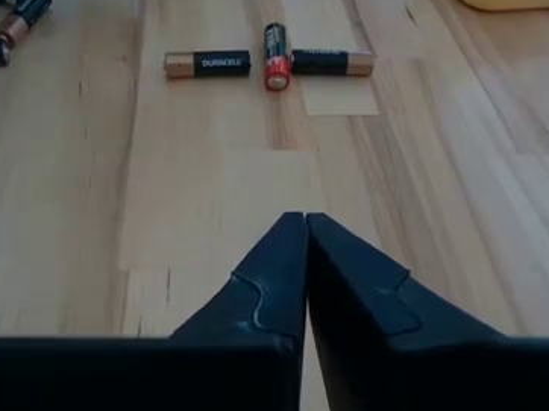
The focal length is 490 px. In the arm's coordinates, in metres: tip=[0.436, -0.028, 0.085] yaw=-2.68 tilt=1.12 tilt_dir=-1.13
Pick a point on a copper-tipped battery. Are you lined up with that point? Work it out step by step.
Copper-tipped battery: at (31, 8)
Where the gripper would land if it went straight down: (266, 380)
Gap right in the picture ≈ -0.144 m
Gap up in the picture ≈ 0.207 m
Picture right, in the arm's axes = (cos(yaw), sin(yaw)) = (cos(-2.68), sin(-2.68)) = (-0.895, -0.445)
Picture up, in the arm's axes = (-sin(yaw), cos(yaw)) = (0.445, -0.895)
Move = gap right × picture right + gap up × picture up = -0.144 × (-0.895, -0.445) + 0.207 × (0.445, -0.895) = (0.221, -0.121) m
Goal = tip + move = (0.436, -0.028) + (0.221, -0.121) = (0.657, -0.149) m
Distance to move = √(0.221² + (-0.121)²) = 0.252 m
Lined up (within 0.02 m)? 0.252 ≥ 0.02, so no
